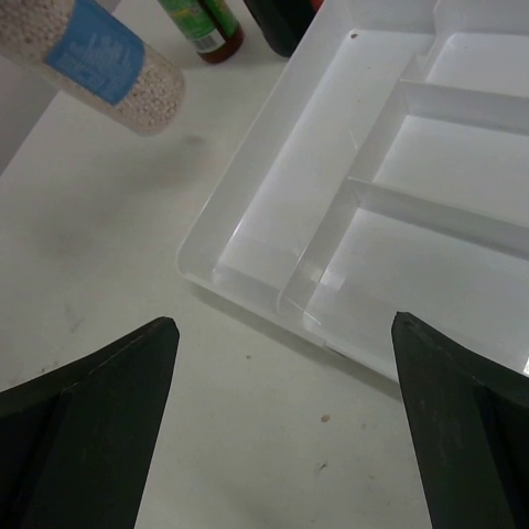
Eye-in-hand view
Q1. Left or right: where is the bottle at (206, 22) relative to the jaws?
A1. Left

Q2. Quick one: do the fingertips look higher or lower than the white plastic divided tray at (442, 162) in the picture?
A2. Lower

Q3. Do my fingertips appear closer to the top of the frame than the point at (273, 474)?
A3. Yes

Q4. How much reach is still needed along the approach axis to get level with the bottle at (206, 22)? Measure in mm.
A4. 356 millimetres

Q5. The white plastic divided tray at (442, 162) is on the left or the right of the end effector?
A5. Right

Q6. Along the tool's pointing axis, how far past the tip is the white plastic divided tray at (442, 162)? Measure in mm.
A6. 163 millimetres

